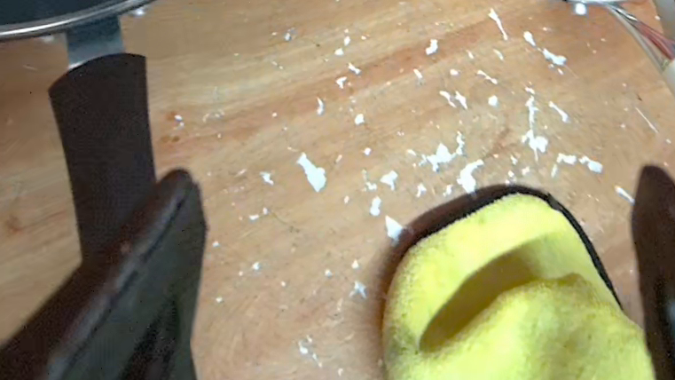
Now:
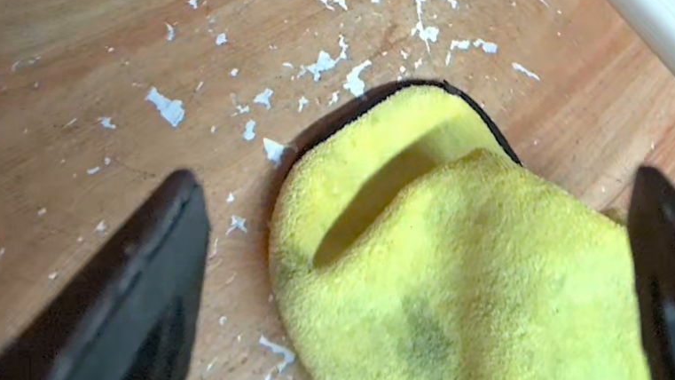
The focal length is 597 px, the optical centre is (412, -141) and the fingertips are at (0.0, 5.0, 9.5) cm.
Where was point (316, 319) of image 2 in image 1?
out of view
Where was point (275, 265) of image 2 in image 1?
[388, 337]
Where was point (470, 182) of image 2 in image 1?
[563, 306]
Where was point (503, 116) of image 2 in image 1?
[601, 238]
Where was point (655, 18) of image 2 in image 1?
out of view
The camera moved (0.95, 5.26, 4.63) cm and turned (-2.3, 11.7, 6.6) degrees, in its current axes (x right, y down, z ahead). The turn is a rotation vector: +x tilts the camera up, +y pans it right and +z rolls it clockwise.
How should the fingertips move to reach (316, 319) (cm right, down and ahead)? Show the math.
Same point in image 1: out of view, so can't triangulate
Estimated depth ≈ 23.6 cm
Right of the camera ≈ -3.9 cm
Down from the camera ≈ 17.1 cm
Offset = (right, down, depth) − fingertips = (-3.9, 17.1, 23.6) − (0.0, 5.0, 9.5) = (-3.9, 12.1, 14.1) cm
Between the fingers? no
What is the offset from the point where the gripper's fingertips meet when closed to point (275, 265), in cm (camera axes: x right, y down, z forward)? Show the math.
Same point in image 1: (388, 337)
Lens distortion: small, but non-square pixels can throw off triangulation
Estimated depth ≈ 24.8 cm
Right of the camera ≈ -5.7 cm
Down from the camera ≈ 15.8 cm
Offset = (right, down, depth) − fingertips = (-5.7, 15.8, 24.8) − (0.0, 5.0, 9.5) = (-5.7, 10.8, 15.3) cm
Between the fingers? no
